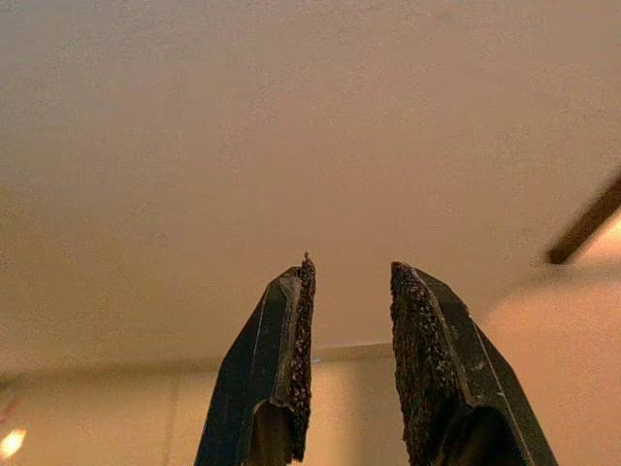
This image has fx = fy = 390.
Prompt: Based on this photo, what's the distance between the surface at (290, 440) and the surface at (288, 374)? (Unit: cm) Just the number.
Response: 1.4

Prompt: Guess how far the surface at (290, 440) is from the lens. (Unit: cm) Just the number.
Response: 7.5

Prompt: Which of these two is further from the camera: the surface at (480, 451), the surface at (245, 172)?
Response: surface at (245, 172)

